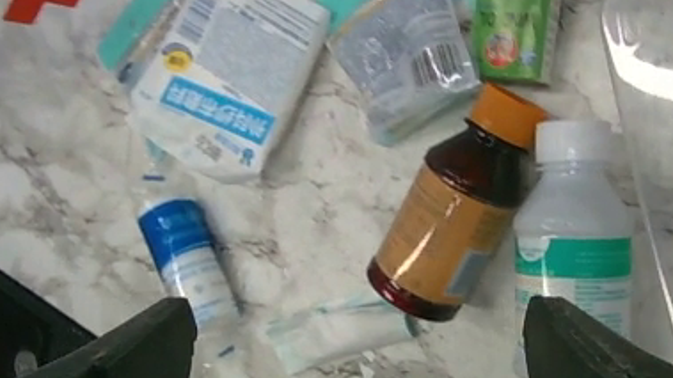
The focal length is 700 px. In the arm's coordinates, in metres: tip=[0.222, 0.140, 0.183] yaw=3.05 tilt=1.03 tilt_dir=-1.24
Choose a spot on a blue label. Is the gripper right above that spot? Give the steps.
Blue label: at (183, 94)
Spot straight below the gripper: (563, 275)
Offset right in the image ≈ -0.217 m
Offset up in the image ≈ 0.093 m
Image right, in the arm's axes = (cos(yaw), sin(yaw)) = (cos(3.05), sin(3.05)) = (-0.996, 0.091)
Image up, in the arm's axes = (-sin(yaw), cos(yaw)) = (-0.091, -0.996)
Move = offset right * image right + offset up * image up = -0.217 * (-0.996, 0.091) + 0.093 * (-0.091, -0.996) = (0.208, -0.112) m
Goal = tip + move = (0.222, 0.140) + (0.208, -0.112) = (0.430, 0.028) m
Length of the move = sqrt(0.208^2 + (-0.112)^2) = 0.236 m
Lined up (within 0.02 m)? 0.236 >= 0.02, so no
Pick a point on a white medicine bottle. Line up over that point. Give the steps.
White medicine bottle: at (574, 222)
Spot straight below the gripper: (563, 275)
Offset right in the image ≈ 0.004 m
Offset up in the image ≈ 0.018 m
Image right, in the arm's axes = (cos(yaw), sin(yaw)) = (cos(3.05), sin(3.05)) = (-0.996, 0.091)
Image up, in the arm's axes = (-sin(yaw), cos(yaw)) = (-0.091, -0.996)
Move = offset right * image right + offset up * image up = 0.004 * (-0.996, 0.091) + 0.018 * (-0.091, -0.996) = (-0.006, -0.018) m
Goal = tip + move = (0.222, 0.140) + (-0.006, -0.018) = (0.216, 0.122) m
Length of the move = sqrt((-0.006)^2 + (-0.018)^2) = 0.019 m
Lined up to begin with (within 0.02 m)? 0.019 < 0.02, so yes
